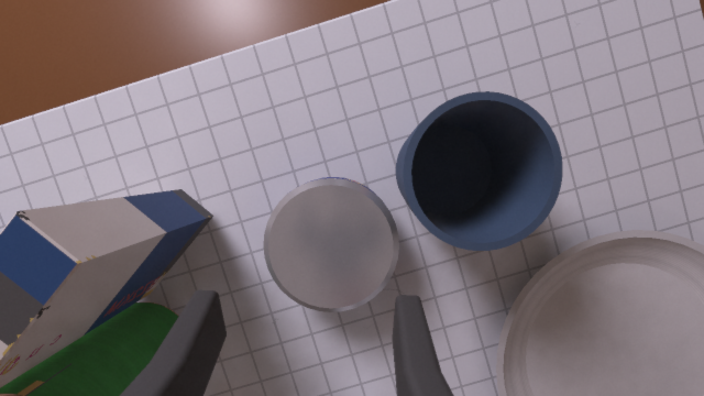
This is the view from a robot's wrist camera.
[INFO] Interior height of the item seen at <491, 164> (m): 0.08
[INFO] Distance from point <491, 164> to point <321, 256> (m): 0.13
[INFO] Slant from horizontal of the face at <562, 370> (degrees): 0
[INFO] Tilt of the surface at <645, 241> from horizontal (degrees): 32
